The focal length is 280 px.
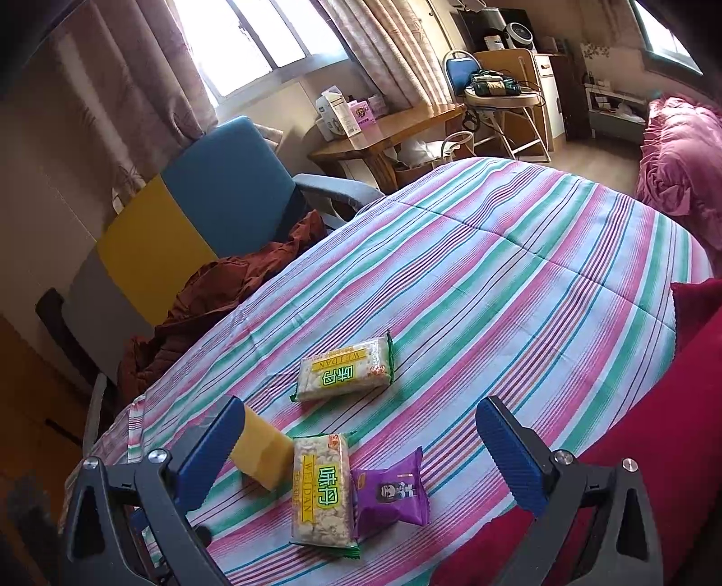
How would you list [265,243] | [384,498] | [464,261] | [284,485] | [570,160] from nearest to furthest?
1. [384,498]
2. [284,485]
3. [464,261]
4. [265,243]
5. [570,160]

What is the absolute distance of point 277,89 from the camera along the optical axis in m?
0.922

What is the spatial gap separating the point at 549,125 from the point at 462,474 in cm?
211.3

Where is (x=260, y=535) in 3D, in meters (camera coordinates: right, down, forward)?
(-0.093, 0.205, 0.187)

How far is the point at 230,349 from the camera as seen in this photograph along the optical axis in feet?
1.271

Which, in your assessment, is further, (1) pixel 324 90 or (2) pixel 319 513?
(1) pixel 324 90

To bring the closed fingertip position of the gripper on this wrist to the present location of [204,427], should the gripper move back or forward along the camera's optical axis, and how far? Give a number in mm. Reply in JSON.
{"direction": "back", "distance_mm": 48}

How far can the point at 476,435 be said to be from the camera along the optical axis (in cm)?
18.4

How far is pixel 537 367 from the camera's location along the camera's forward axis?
0.195 meters

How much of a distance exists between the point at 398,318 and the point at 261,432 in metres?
0.182

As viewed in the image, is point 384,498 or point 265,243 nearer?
point 384,498

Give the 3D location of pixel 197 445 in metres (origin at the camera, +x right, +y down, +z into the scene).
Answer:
(-0.052, 0.041, 0.071)

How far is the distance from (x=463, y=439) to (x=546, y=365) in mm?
93

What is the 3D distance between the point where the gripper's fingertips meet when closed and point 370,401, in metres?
0.125

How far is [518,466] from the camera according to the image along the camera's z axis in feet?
0.226

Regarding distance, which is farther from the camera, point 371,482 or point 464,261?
point 464,261

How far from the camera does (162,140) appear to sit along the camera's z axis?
0.709m

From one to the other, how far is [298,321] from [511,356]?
264 millimetres

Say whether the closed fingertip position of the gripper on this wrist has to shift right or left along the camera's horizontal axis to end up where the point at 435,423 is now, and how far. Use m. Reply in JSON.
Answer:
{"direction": "right", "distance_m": 0.060}

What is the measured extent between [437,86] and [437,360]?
1.497 meters

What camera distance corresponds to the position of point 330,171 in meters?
1.152

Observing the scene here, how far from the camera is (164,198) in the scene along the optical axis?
730 millimetres

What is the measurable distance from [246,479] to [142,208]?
977 mm

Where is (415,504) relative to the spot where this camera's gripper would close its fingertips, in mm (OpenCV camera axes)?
(35, 83, 16)

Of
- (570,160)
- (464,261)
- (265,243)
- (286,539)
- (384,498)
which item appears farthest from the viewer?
(570,160)

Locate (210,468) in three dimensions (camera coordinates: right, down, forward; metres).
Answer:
(-0.050, 0.052, 0.074)

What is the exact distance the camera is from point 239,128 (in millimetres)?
763
